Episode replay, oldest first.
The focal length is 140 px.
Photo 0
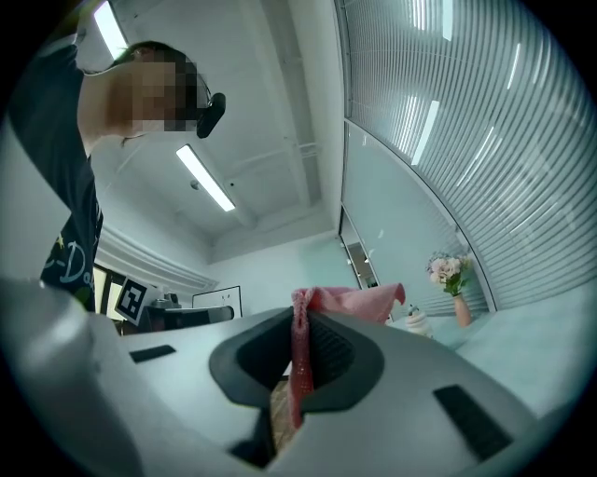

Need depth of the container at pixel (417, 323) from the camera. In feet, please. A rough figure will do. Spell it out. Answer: One foot
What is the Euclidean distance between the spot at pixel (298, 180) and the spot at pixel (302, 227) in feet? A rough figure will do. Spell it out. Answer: Three feet
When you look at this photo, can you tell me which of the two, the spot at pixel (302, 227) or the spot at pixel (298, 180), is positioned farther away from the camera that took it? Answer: The spot at pixel (302, 227)
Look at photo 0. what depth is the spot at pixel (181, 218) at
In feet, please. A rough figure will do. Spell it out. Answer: Eight feet
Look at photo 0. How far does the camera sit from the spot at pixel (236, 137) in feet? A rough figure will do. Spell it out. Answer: Six feet
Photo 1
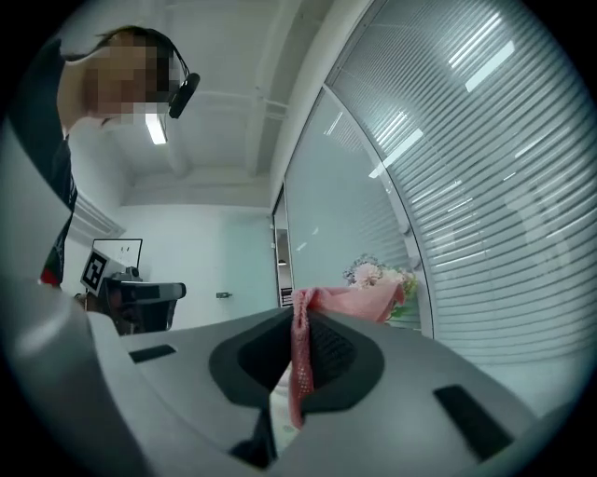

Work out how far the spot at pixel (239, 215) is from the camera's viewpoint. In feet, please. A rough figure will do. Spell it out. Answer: Seven feet
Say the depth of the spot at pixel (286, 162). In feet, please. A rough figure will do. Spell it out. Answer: Five feet
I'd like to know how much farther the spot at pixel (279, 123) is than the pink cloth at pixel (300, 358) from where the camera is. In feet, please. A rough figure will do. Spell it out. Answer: Six feet
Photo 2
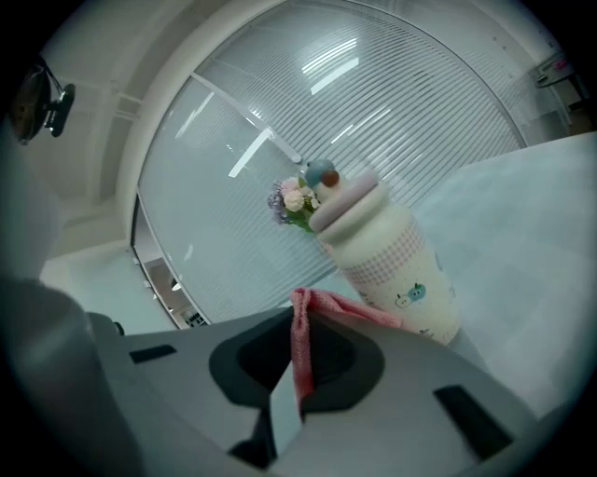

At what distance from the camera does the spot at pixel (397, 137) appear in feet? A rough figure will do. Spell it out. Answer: One foot
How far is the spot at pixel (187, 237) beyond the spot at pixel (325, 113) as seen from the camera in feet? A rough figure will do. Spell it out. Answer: One foot
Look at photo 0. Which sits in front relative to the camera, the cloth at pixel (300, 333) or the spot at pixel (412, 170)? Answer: The cloth at pixel (300, 333)
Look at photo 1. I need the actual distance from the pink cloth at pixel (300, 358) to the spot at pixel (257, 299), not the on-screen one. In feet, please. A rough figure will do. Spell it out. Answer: Seven feet
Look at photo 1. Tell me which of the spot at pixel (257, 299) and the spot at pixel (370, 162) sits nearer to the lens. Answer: The spot at pixel (370, 162)
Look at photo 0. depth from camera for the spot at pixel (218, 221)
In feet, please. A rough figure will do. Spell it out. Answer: Ten feet
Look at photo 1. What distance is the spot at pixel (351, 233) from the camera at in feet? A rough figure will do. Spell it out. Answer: Two feet
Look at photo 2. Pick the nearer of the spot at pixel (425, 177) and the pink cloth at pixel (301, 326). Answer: The pink cloth at pixel (301, 326)
